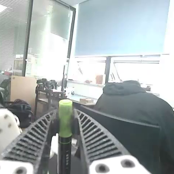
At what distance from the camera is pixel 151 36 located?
97.11 inches

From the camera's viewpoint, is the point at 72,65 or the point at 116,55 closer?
the point at 116,55

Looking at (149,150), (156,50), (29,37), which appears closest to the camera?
(149,150)

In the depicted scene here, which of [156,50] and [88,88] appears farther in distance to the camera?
[88,88]

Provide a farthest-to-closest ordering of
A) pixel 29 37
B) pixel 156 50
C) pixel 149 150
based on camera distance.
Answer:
pixel 29 37 → pixel 156 50 → pixel 149 150

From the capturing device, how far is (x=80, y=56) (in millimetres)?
3419

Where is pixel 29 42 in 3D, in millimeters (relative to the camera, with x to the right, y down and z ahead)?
(-1070, -827, 3018)

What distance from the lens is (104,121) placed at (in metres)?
0.857

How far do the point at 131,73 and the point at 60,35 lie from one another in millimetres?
1715

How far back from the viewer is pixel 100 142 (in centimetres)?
9.4

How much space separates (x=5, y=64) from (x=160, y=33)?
2494mm

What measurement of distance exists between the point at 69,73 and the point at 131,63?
1.408 m

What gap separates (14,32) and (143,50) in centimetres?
219.6

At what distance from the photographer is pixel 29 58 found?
9.927ft

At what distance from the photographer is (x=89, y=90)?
310.3cm

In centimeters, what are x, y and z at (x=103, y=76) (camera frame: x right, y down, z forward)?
(29.7, -19.4, 299.8)

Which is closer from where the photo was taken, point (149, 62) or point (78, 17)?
point (149, 62)

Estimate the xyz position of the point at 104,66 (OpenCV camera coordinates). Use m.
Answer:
(0.322, -0.369, 2.983)

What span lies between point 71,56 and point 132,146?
2.989 meters

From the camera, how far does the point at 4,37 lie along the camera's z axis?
2.742 meters

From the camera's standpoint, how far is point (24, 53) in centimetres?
296.2

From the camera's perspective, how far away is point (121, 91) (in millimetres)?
1067

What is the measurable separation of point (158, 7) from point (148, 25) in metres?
0.255
